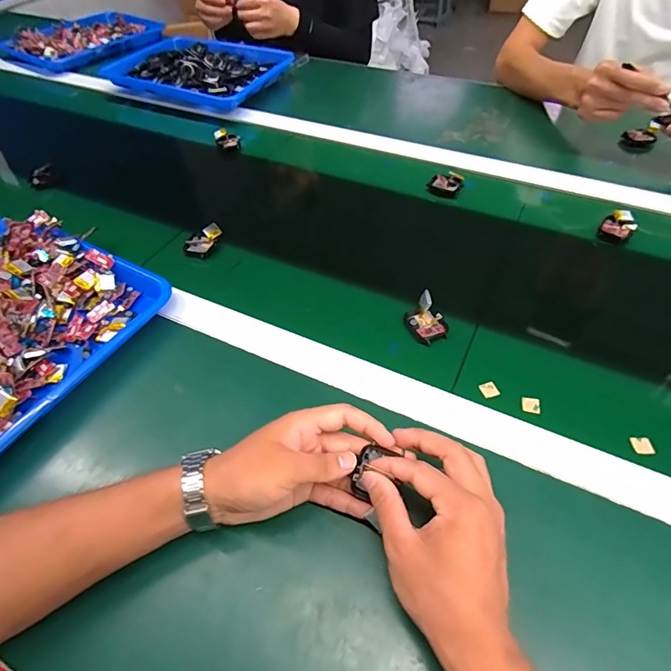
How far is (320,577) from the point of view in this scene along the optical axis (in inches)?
12.97

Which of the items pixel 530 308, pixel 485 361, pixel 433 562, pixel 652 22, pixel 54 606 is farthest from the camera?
pixel 530 308

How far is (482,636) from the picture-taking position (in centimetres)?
24.2

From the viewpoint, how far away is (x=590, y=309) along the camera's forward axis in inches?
38.78

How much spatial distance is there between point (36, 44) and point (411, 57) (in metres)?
1.201

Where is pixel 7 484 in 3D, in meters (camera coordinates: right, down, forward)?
(-0.292, 0.132, 0.387)

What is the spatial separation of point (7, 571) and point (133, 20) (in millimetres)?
1267

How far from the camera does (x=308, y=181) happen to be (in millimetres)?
1331

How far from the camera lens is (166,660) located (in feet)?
0.982

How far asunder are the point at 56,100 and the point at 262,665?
1.259 meters

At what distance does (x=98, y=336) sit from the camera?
0.462 m

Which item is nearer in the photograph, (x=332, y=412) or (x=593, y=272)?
(x=332, y=412)

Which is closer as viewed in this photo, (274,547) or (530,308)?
(274,547)

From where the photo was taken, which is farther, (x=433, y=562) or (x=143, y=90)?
(x=143, y=90)

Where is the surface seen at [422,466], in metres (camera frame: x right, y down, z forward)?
(0.058, 0.089, 0.293)

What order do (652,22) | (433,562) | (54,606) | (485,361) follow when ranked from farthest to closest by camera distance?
(652,22) → (485,361) → (54,606) → (433,562)

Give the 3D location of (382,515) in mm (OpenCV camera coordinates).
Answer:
(31, 120, 292)

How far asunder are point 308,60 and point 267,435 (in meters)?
0.906

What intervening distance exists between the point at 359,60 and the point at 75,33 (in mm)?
634

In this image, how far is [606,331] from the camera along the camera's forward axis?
976 mm

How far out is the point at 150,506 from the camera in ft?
1.011

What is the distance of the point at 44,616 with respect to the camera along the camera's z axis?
0.303m

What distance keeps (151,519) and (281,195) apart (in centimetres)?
118.8
